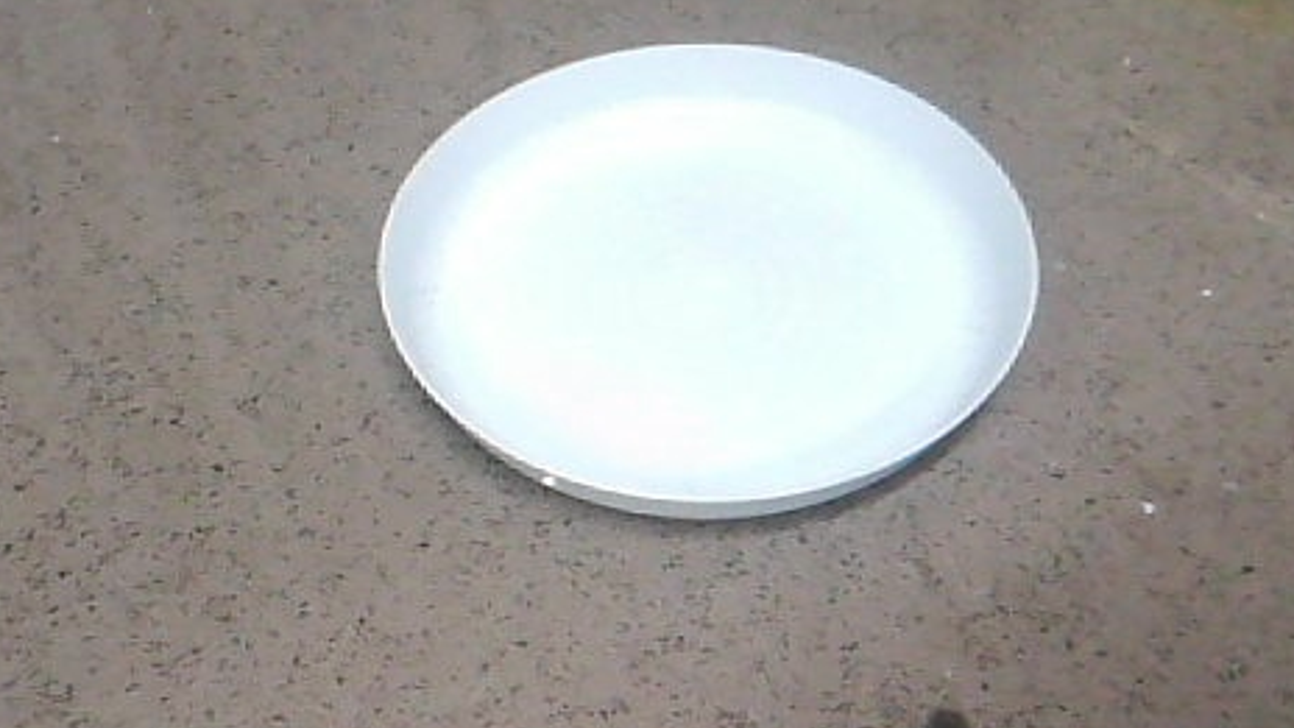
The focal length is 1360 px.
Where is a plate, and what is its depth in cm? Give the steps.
Location: (701, 280)
Edges: (380, 281), (1036, 281)
Apparent size = 1036 - 380 = 656 px
Real size ≈ 18.1 cm
Distance from the camera = focal length * real size / apparent size = 1360 * 18.1 / 656 = 37.5 cm
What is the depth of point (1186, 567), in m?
0.339
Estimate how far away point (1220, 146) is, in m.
0.428
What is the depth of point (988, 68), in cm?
45.7
